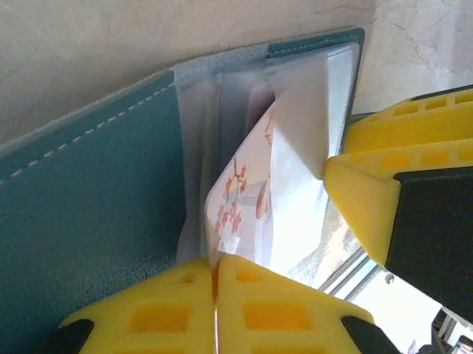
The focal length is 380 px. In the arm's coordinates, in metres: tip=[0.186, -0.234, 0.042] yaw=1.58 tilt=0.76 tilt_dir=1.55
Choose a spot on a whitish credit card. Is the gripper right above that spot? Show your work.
Whitish credit card: at (251, 190)
Spot straight below the gripper: (163, 235)
Offset right in the image ≈ 0.026 m
Offset up in the image ≈ 0.008 m
Image right, in the arm's axes = (cos(yaw), sin(yaw)) = (cos(1.58), sin(1.58)) = (-0.009, 1.000)
Image up, in the arm's axes = (-sin(yaw), cos(yaw)) = (-1.000, -0.009)
Move = offset right × image right + offset up × image up = 0.026 × (-0.009, 1.000) + 0.008 × (-1.000, -0.009) = (-0.008, 0.026) m
Target = tip + move = (0.186, -0.234) + (-0.008, 0.026) = (0.178, -0.208) m
Distance to move = √((-0.008)² + 0.026²) = 0.027 m
Lined up (within 0.02 m)? 0.027 ≥ 0.02, so no
